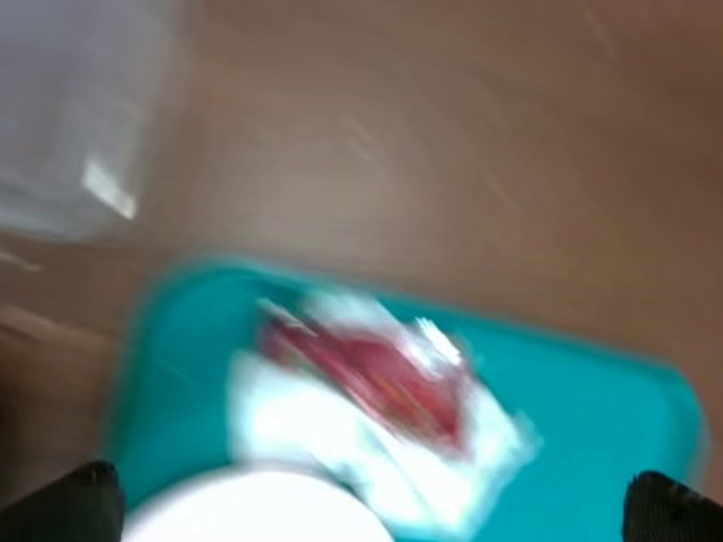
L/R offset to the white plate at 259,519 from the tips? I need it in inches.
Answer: Maybe 2.7 inches left.
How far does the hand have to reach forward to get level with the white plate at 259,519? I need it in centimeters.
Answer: Looks like 15.6 centimeters.
